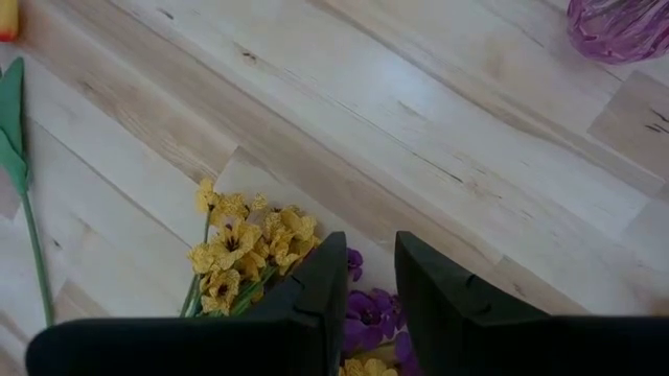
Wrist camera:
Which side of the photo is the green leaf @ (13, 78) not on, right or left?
Right
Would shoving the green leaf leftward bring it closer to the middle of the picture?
No
